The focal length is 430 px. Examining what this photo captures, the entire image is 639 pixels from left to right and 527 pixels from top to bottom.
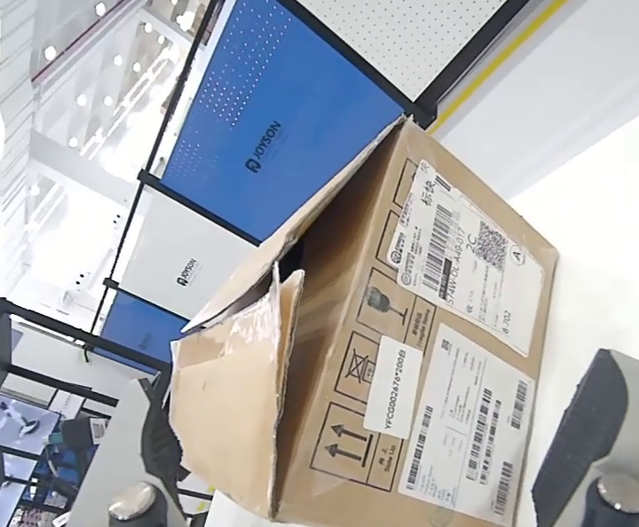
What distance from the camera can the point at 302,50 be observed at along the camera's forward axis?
2.297m

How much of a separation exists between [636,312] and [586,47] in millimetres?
1612

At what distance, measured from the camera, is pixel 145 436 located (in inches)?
3.84

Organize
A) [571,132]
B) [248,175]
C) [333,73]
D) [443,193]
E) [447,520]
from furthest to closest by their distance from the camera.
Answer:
[248,175]
[333,73]
[571,132]
[443,193]
[447,520]

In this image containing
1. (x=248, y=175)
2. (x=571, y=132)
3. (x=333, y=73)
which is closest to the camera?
(x=571, y=132)

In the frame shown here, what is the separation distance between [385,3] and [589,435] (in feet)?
7.655

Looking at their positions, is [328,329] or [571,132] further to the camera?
[571,132]

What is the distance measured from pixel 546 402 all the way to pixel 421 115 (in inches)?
92.50

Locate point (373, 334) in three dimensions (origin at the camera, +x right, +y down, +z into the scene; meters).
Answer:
(0.026, 0.041, 0.225)

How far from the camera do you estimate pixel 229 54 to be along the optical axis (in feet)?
7.837

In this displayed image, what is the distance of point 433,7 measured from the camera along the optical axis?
2.039 meters

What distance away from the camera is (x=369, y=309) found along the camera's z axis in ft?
0.747

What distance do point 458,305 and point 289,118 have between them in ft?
8.074

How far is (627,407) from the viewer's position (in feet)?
0.234

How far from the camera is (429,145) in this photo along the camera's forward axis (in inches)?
11.07

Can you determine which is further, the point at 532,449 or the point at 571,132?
the point at 571,132

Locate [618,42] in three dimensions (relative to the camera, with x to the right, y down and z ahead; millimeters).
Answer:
(929, -705, 1316)

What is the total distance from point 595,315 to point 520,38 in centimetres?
204.5

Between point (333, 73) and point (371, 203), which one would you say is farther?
point (333, 73)

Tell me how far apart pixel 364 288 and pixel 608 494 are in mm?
172

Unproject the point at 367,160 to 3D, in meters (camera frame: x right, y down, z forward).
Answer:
(0.030, -0.063, 0.292)

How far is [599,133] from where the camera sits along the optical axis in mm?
1192

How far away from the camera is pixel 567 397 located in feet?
0.811
